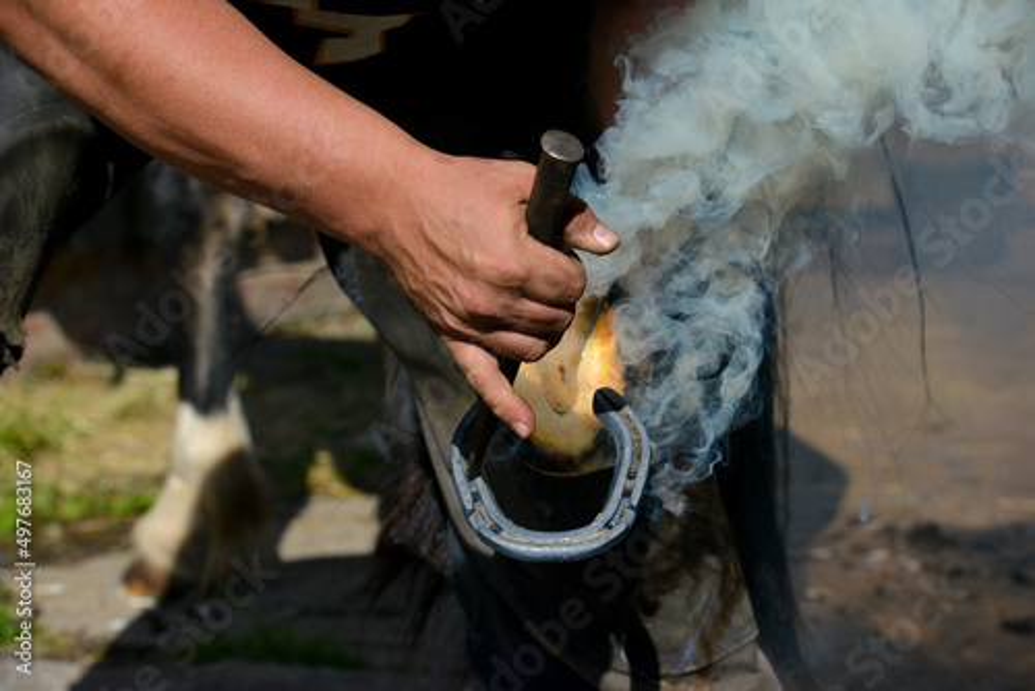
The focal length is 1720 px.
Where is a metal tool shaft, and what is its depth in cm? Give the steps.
Position in the image: (543, 230)
Endpoints: (472, 474), (568, 135)
Span in pixels = √((568 - 472)² + (474 - 135)²) = 352 px
Real span ≈ 23.0 cm
Depth = focal length × real span / span in pixels = 1720 × 23.0 / 352 = 112.4 cm
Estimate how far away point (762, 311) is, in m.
1.39
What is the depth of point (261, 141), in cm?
114.8
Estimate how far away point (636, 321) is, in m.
1.35
